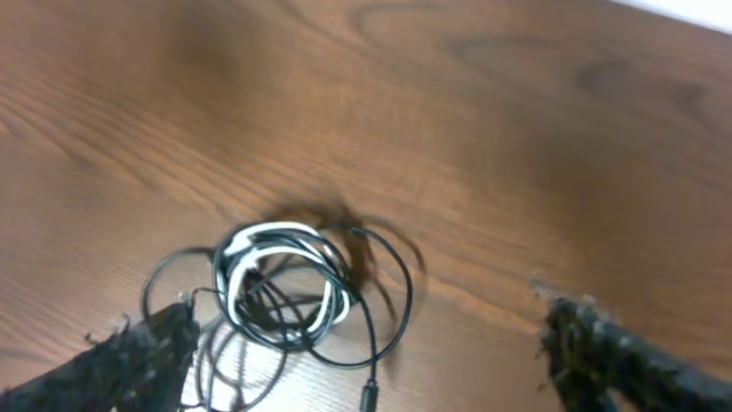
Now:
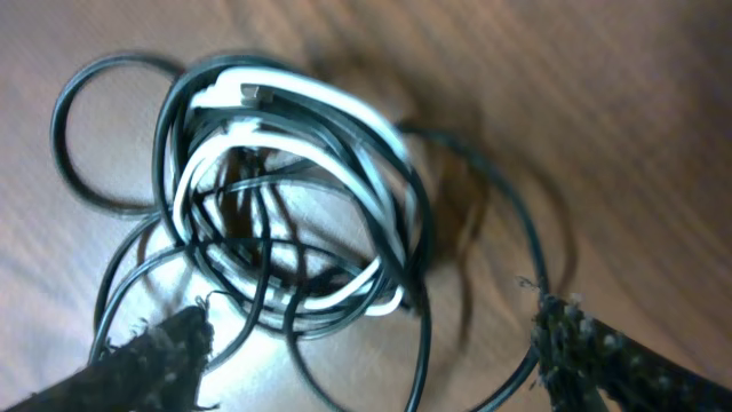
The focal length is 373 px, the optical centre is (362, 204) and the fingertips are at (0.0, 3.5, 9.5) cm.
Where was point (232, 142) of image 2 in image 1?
[245, 265]
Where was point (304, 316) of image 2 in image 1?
[310, 336]
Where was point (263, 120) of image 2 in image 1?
[258, 246]
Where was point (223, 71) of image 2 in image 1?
[235, 235]
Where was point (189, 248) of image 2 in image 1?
[241, 327]
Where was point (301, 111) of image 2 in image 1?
[272, 236]
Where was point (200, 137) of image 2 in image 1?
[230, 269]
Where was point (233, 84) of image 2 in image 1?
[242, 237]
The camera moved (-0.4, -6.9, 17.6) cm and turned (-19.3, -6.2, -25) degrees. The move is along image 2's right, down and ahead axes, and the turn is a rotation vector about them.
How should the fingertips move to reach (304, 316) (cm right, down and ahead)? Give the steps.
In image 1: (310, 336)
Lens distortion: small
With the camera's turn undone = (310, 336) rotated by (19.3, 6.2, 25) degrees = (330, 185)
Parallax in y = 185 - 316 = -131 px
Pixels from centre = 185 - 204 = -19 px
Depth = (focal length * move down - pixels from centre * move ahead) / parallax = (373 * (-6.9) - (-19) * 17.6) / (-131) = (-2573.7 - (-334.4)) / (-131) = -2239.3 / (-131) = 17.1 cm
Right of the camera = (x - centre x) * depth / focal length = (304 - 362) * 17.1 / 373 = -2.7 cm
Down from the camera = (y - centre y) * depth / focal length = (316 - 204) * 17.1 / 373 = 5.1 cm
From the fingertips = (right, down, depth) - fingertips = (-2.7, 5.1, 17.1) - (0.0, 3.5, 9.5) = (-2.7, 1.6, 7.6) cm
Between the fingers? no
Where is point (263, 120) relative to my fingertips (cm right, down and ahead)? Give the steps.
In image 1: (258, 246)
Lens distortion: small
With the camera's turn undone = (258, 246) rotated by (19.3, 6.2, 25) degrees = (316, 83)
Parallax in x = 316 - 263 = 53 px
Pixels from centre = 316 - 362 = -46 px
Depth = (focal length * move right - pixels from centre * move ahead) / parallax = (373 * (-0.4) - (-46) * 17.6) / 53 = (-149.2 - (-809.6)) / 53 = 660.4 / 53 = 12.5 cm
Right of the camera = (x - centre x) * depth / focal length = (263 - 362) * 12.5 / 373 = -3.3 cm
Down from the camera = (y - centre y) * depth / focal length = (120 - 204) * 12.5 / 373 = -2.8 cm
From the fingertips = (right, down, depth) - fingertips = (-3.3, -2.8, 12.5) - (0.0, 3.5, 9.5) = (-3.3, -6.3, 3.0) cm
Between the fingers? no
